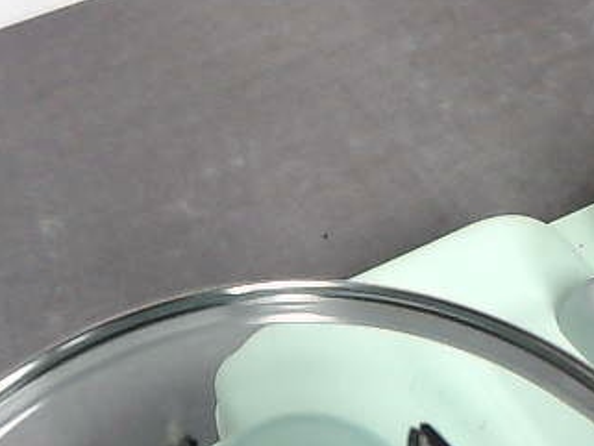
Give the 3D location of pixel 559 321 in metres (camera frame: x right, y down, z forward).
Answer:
(0.104, 0.039, 0.330)

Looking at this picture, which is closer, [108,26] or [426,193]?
[426,193]

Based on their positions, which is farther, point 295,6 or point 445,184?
point 295,6

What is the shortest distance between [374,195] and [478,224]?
5.31 inches

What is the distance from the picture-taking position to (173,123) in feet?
1.799

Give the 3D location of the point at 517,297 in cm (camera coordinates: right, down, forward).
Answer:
(9.0, 3.0, 34.1)

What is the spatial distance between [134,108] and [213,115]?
54 millimetres

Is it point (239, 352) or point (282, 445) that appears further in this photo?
point (239, 352)

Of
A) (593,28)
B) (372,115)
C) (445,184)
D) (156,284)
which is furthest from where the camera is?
(593,28)

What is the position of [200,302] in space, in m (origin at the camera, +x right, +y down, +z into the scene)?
(-0.020, 0.017, 0.175)

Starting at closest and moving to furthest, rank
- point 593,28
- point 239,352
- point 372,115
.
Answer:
point 239,352
point 372,115
point 593,28

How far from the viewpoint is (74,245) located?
0.492 m

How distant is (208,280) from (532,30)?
28.7 centimetres

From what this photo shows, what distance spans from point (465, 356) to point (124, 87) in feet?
1.446

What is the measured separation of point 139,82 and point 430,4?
21.2cm

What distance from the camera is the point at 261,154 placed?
52.6 cm

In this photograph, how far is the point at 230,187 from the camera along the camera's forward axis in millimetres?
510

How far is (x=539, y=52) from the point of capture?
56.5cm

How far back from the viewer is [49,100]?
56.9 cm

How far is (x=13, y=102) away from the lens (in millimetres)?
572

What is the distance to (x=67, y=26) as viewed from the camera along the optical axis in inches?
24.34

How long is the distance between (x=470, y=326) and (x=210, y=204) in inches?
13.34

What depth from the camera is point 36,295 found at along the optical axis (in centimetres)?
47.0
